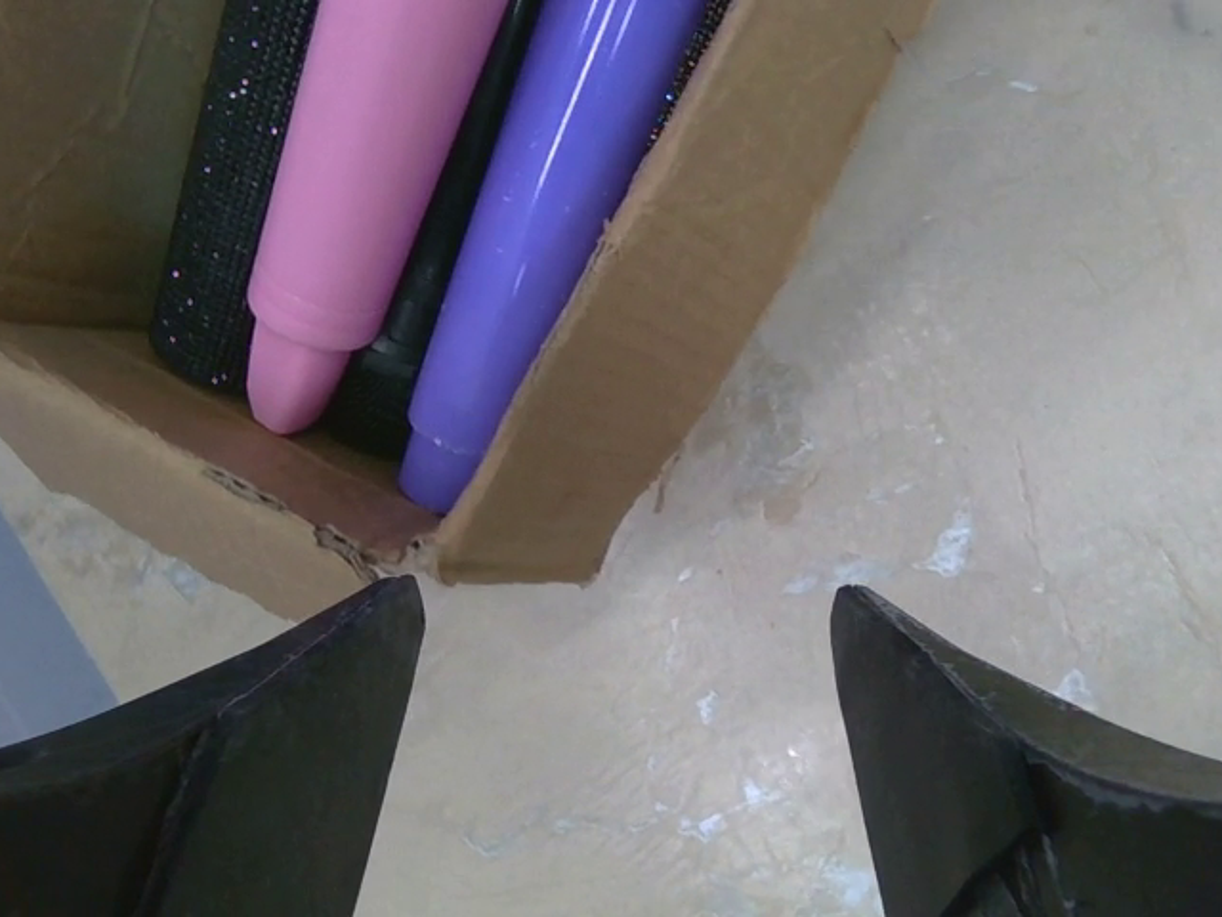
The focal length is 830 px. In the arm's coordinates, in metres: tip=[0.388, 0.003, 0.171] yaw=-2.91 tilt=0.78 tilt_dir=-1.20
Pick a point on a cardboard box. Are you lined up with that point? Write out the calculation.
Cardboard box: at (287, 514)
Going straight down, the gripper lands at: (702, 501)
Offset right in the image ≈ -0.078 m
Offset up in the image ≈ 0.010 m
Image right, in the arm's axes = (cos(yaw), sin(yaw)) = (cos(-2.91), sin(-2.91)) = (-0.973, -0.230)
Image up, in the arm's axes = (-sin(yaw), cos(yaw)) = (0.230, -0.973)
Move = offset right · image right + offset up · image up = -0.078 · (-0.973, -0.230) + 0.010 · (0.230, -0.973) = (0.078, 0.008) m
Target = tip + move = (0.388, 0.003) + (0.078, 0.008) = (0.466, 0.011) m
Distance to move = √(0.078² + 0.008²) = 0.078 m
Lined up (within 0.02 m)? 0.078 ≥ 0.02, so no
